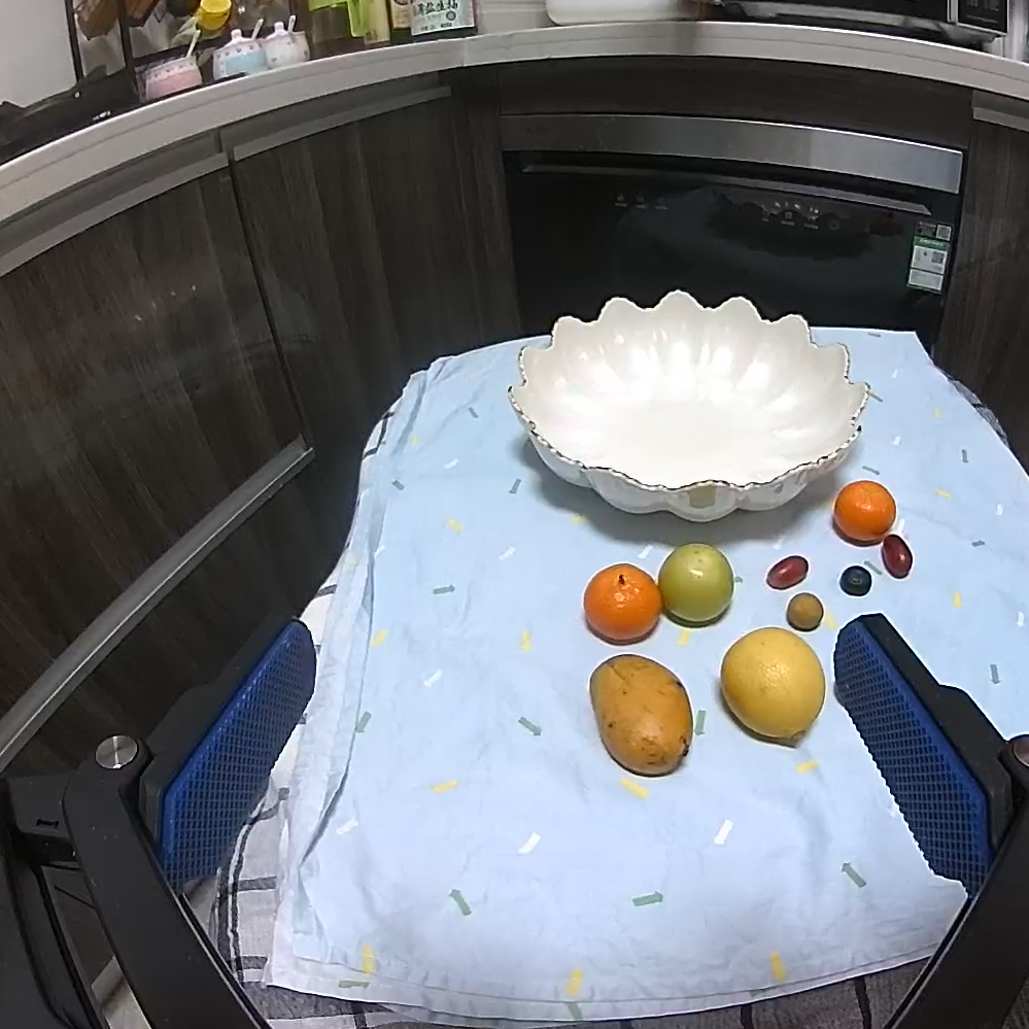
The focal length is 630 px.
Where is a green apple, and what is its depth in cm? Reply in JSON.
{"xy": [696, 584], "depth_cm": 36.3}
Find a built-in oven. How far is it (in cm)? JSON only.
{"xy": [727, 234], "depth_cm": 73.2}
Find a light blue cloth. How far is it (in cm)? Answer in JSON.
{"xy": [480, 852], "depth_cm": 26.2}
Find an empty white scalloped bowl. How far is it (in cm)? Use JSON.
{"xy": [691, 409], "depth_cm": 55.9}
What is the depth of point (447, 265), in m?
0.827
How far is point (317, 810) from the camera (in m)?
0.276
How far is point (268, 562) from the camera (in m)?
0.641
